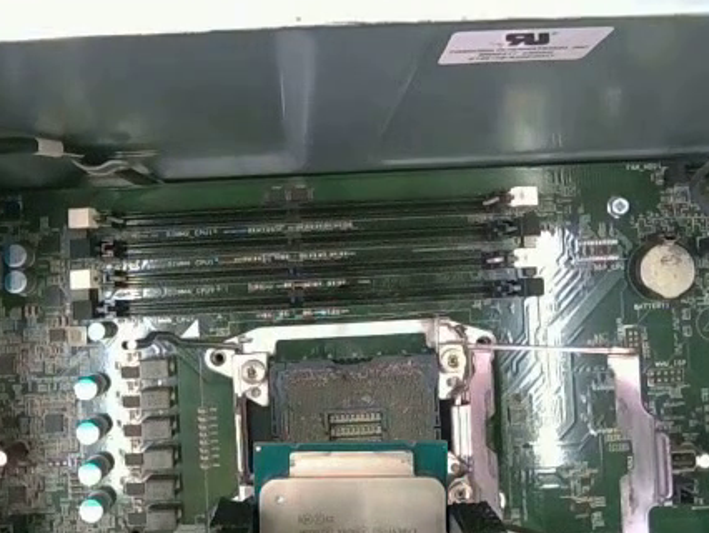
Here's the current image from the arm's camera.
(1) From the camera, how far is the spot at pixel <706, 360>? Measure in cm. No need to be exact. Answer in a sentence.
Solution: The range from the camera to the spot at pixel <706, 360> is 25 cm.
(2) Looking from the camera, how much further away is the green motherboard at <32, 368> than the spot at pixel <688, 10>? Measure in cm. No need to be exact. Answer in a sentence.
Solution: Behind the spot at pixel <688, 10>, at a greater camera distance, sits the green motherboard at <32, 368>, by 13 cm.
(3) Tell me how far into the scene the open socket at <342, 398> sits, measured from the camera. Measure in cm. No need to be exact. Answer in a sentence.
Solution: The estimated depth of the open socket at <342, 398> from the camera is 23 cm.
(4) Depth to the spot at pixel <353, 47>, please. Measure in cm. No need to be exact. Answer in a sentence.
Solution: The camera's distance to the spot at pixel <353, 47> comes out to 12 cm.
